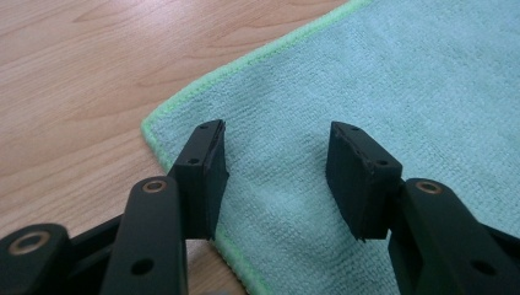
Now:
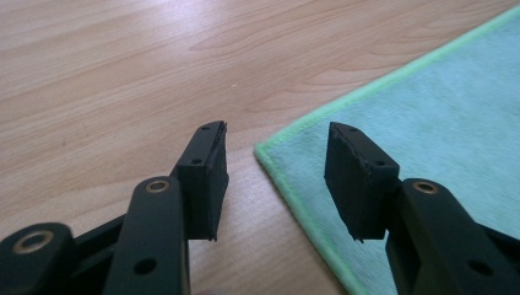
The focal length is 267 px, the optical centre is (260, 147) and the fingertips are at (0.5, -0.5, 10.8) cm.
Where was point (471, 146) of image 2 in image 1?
[403, 100]
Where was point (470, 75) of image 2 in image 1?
[405, 18]
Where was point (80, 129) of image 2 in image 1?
out of view
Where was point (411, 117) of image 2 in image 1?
[333, 72]
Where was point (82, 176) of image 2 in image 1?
out of view
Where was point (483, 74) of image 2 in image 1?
[420, 15]
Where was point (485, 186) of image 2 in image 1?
[413, 145]
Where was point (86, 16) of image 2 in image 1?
out of view
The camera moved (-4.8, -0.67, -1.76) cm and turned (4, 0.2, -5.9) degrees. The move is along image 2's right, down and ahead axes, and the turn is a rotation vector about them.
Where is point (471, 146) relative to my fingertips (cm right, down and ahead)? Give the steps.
In image 1: (403, 100)
Lens distortion: small
Corrected for the turn = (403, 100) rotated by (-4, -0.2, 5.9) degrees = (404, 134)
Disparity in x = 404 - 471 = -67 px
Pixels from centre = 404 - 260 = 144 px
Depth = (focal length * move right - pixels from centre * move ahead) / disparity = (267 * (-4.8) - 144 * (-1.76)) / (-67) = (-1281.6 - (-253.44)) / (-67) = -1028.16 / (-67) = 15.3 cm
Right of the camera = (x - centre x) * depth / focal length = (471 - 260) * 15.3 / 267 = 12.1 cm
Down from the camera = (y - centre y) * depth / focal length = (146 - 147) * 15.3 / 267 = -0.1 cm
Offset = (right, down, depth) - fingertips = (12.1, -0.1, 15.3) - (0.5, -0.5, 10.8) = (11.6, 0.4, 4.5) cm
Between the fingers? no
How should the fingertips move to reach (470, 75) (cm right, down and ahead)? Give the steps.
In image 1: (405, 18)
Lens distortion: small
Corrected for the turn = (405, 18) rotated by (-4, -0.2, 5.9) degrees = (411, 55)
Disparity in x = 411 - 470 = -59 px
Pixels from centre = 411 - 260 = 151 px
Depth = (focal length * move right - pixels from centre * move ahead) / disparity = (267 * (-4.8) - 151 * (-1.76)) / (-59) = (-1281.6 - (-265.76)) / (-59) = -1015.84 / (-59) = 17.2 cm
Right of the camera: about 13.7 cm
Down from the camera: about -4.7 cm
Offset = (right, down, depth) - fingertips = (13.7, -4.7, 17.2) - (0.5, -0.5, 10.8) = (13.2, -4.2, 6.4) cm
Between the fingers? no
